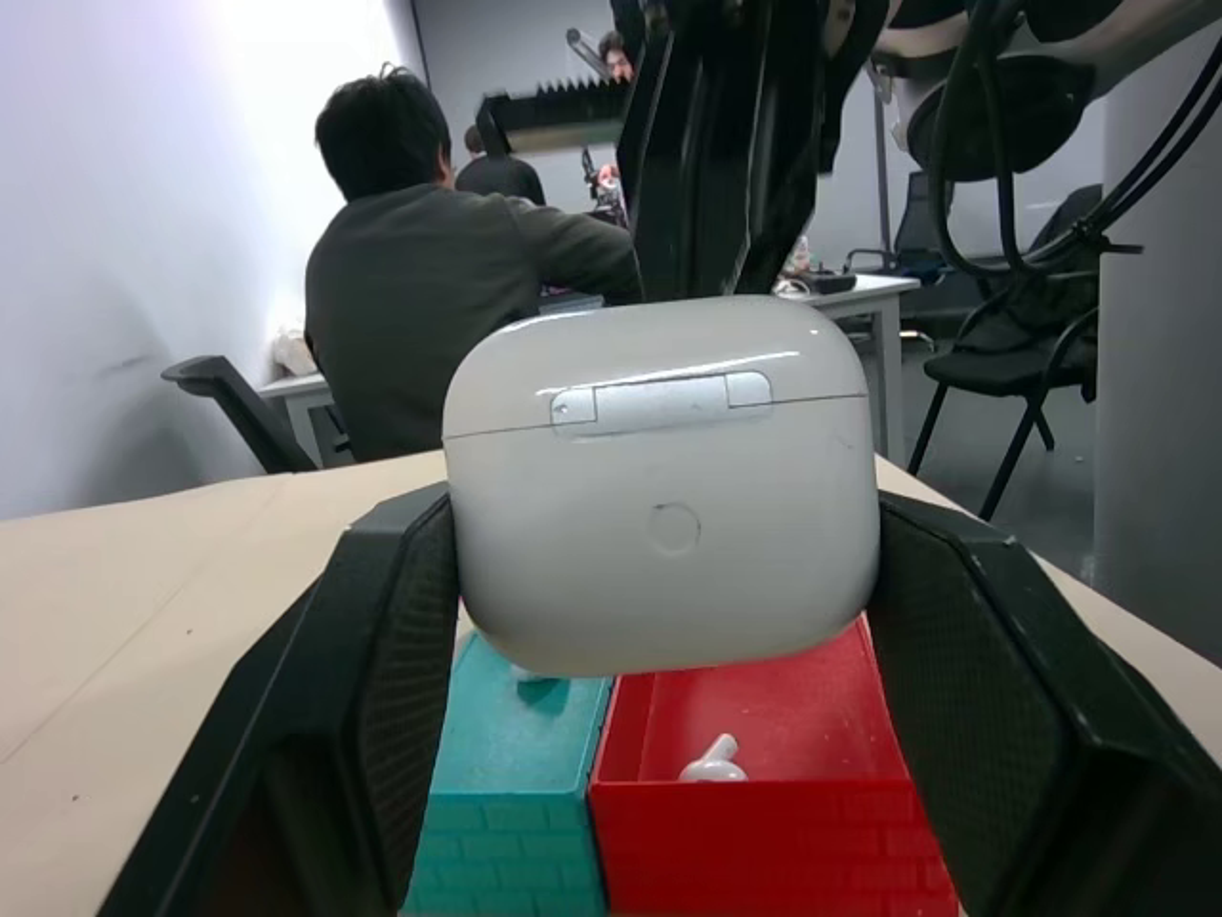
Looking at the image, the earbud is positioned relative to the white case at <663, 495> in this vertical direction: down.
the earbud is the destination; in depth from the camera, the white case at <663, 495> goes farther
